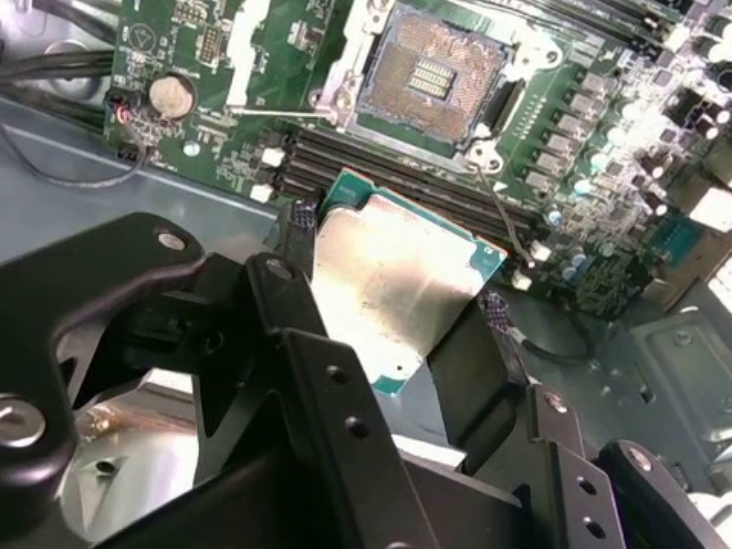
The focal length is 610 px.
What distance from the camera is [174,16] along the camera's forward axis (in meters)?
0.27

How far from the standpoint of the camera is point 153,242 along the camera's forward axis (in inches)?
4.05

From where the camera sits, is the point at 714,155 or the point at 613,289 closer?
the point at 714,155

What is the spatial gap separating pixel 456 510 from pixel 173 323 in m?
0.06

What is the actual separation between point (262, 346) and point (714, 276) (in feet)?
0.93

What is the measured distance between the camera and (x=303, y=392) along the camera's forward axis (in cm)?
8.3

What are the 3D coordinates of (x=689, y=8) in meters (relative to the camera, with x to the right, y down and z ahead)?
(0.138, -0.113, 0.267)

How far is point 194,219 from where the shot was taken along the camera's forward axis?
292mm

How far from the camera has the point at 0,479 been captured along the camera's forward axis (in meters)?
0.06

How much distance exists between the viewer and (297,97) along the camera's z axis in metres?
0.29

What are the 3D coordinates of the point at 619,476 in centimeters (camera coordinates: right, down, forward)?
(4.4, 3.5, 10.5)

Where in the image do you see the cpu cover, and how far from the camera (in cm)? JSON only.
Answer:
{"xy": [289, 34], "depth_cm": 27.9}

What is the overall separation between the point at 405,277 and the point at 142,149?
0.670 ft

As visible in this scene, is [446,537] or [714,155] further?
[714,155]

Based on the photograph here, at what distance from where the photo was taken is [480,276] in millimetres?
153

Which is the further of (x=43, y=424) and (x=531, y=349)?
(x=531, y=349)

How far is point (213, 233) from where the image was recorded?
0.950 feet

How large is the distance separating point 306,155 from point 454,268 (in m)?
0.17
